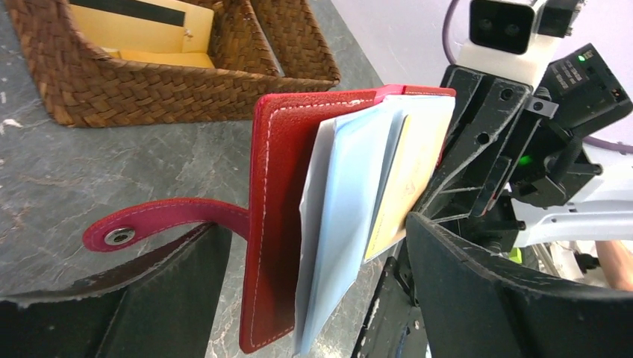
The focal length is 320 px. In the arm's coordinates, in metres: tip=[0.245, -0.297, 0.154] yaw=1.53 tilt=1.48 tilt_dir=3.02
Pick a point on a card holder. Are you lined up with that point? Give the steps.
Card holder: pixel (291, 113)
Where the gripper would land, going straight down: (317, 220)
Gap right in the picture ≈ -0.052 m
Gap up in the picture ≈ 0.001 m
Picture right, in the arm's axes = (cos(yaw), sin(yaw)) = (cos(1.53), sin(1.53)) = (0.041, 0.999)
Picture up, in the arm's axes = (-sin(yaw), cos(yaw)) = (-0.999, 0.041)
Move = gap right × picture right + gap up × picture up = -0.052 × (0.041, 0.999) + 0.001 × (-0.999, 0.041) = (-0.003, -0.052) m
New position = tip + move = (0.245, -0.297) + (-0.003, -0.052) = (0.242, -0.349) m
Length of the move = √((-0.003)² + (-0.052)²) = 0.052 m
Lined up (within 0.02 m)? 0.052 ≥ 0.02, so no
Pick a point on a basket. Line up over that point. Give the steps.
Basket: pixel (101, 91)
Where the gripper would land, going straight down: (317, 220)
Gap right in the picture ≈ -0.096 m
Gap up in the picture ≈ 0.089 m
Picture right, in the arm's axes = (cos(yaw), sin(yaw)) = (cos(1.53), sin(1.53)) = (0.041, 0.999)
Picture up, in the arm's axes = (-sin(yaw), cos(yaw)) = (-0.999, 0.041)
Move = gap right × picture right + gap up × picture up = -0.096 × (0.041, 0.999) + 0.089 × (-0.999, 0.041) = (-0.093, -0.092) m
New position = tip + move = (0.245, -0.297) + (-0.093, -0.092) = (0.152, -0.389) m
Length of the move = √((-0.093)² + (-0.092)²) = 0.131 m
Lined up before the move (within 0.02 m)? 0.131 ≥ 0.02, so no
